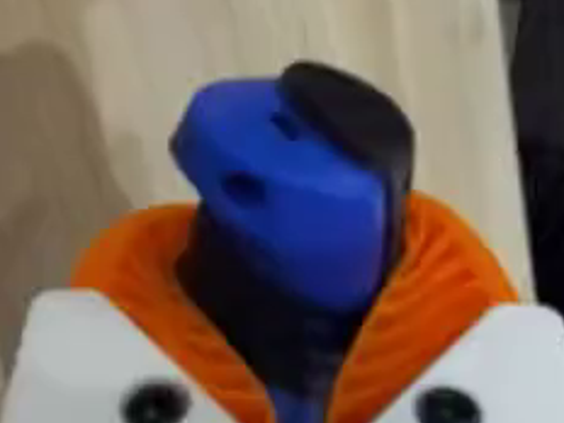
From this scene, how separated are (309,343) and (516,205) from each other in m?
0.36

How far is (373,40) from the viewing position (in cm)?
35.7

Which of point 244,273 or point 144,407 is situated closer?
point 144,407

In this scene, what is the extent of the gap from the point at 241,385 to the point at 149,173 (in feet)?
0.52

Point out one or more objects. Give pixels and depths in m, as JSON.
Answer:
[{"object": "blue screwdriver", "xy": [283, 193], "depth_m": 0.141}]

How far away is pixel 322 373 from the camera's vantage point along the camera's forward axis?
0.16 meters

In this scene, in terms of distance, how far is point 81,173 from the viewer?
25.9cm

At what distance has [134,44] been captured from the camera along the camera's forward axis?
26.5cm

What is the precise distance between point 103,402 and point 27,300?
0.14 m

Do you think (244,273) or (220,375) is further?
(244,273)

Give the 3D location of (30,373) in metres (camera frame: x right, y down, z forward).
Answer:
(-0.034, 0.022, 0.121)

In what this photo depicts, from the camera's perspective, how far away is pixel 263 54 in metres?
0.31

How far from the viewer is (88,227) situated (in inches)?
10.40

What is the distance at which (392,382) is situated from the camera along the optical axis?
12.8 centimetres

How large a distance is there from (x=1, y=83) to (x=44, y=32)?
19 millimetres

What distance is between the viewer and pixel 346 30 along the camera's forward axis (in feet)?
1.12

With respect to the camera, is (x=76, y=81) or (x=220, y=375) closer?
(x=220, y=375)

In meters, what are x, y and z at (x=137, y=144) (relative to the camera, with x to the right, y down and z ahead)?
(-0.045, -0.021, 0.272)
